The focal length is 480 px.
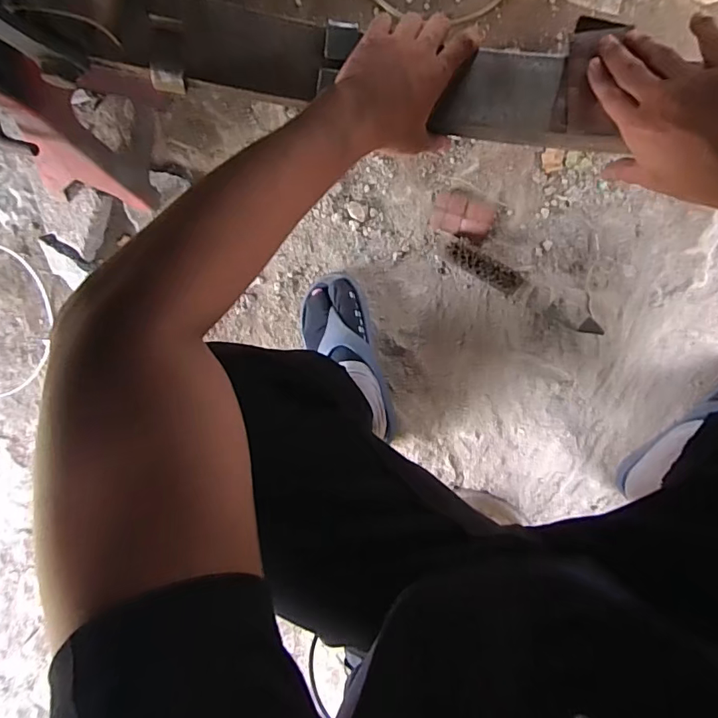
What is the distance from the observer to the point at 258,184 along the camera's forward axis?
0.925ft

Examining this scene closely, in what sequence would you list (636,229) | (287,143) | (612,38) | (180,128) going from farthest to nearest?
1. (180,128)
2. (636,229)
3. (612,38)
4. (287,143)

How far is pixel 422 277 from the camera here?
670mm

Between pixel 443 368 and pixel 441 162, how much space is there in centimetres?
28.0

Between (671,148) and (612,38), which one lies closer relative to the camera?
(671,148)

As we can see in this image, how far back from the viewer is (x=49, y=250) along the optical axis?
0.744 metres

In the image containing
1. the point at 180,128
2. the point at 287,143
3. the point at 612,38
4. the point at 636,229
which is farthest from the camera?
the point at 180,128

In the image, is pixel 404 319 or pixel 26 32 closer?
pixel 26 32

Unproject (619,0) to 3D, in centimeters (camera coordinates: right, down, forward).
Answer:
(32.9, -45.3, 60.5)

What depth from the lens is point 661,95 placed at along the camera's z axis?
0.337 metres

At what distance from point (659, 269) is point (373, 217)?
0.382 metres

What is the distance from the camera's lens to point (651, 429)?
657mm

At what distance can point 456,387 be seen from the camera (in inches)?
26.86

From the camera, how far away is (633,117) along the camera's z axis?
352 millimetres

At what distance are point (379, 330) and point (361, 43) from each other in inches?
14.50

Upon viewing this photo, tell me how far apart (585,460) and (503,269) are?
0.299 m

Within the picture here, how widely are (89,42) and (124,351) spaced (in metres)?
0.280

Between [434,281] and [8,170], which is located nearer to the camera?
[434,281]

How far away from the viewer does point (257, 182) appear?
11.11 inches

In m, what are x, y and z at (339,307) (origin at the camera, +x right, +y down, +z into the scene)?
(-0.026, -0.069, 0.644)

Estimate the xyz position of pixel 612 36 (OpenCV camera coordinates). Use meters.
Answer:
(0.203, -0.258, 0.384)

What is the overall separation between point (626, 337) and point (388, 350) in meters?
0.318

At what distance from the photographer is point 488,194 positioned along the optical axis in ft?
2.064
